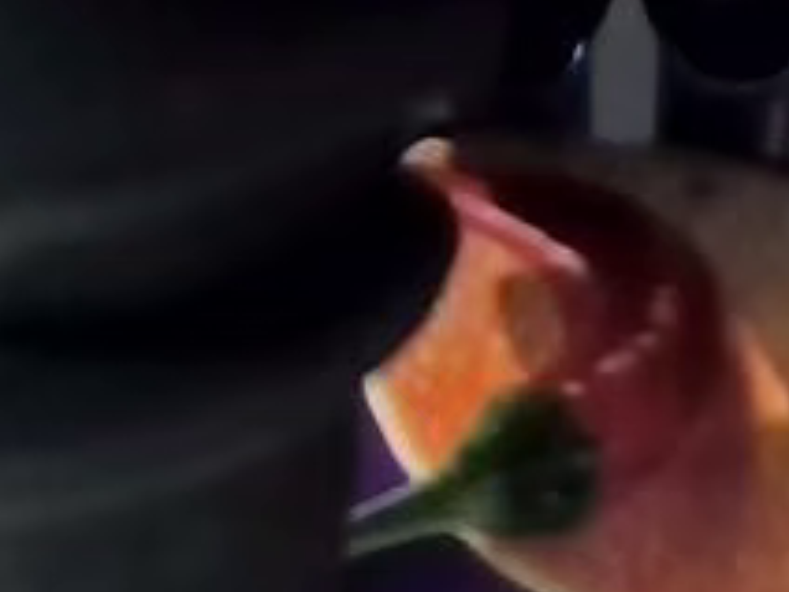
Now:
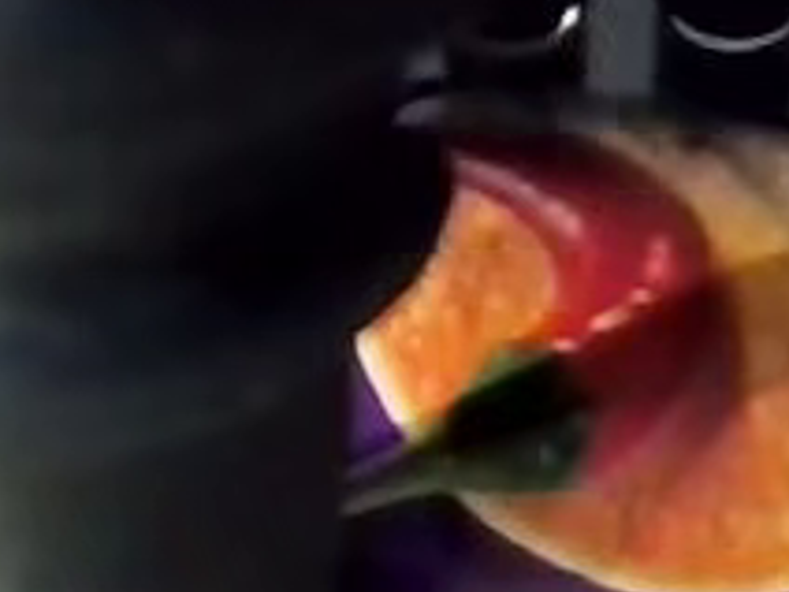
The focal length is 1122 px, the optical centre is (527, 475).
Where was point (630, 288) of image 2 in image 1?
moved
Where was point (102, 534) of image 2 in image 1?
on the gripper
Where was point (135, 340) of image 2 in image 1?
on the gripper
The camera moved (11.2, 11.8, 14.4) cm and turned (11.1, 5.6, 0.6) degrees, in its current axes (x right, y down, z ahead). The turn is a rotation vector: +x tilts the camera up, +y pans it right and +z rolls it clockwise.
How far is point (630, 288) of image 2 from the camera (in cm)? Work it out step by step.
Same point in image 1: it moved, so can't triangulate
Depth ≈ 8.1 cm
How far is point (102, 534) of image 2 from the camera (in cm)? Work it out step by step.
Same point in image 1: it moves with the camera, so can't triangulate
Depth ≈ 5.6 cm
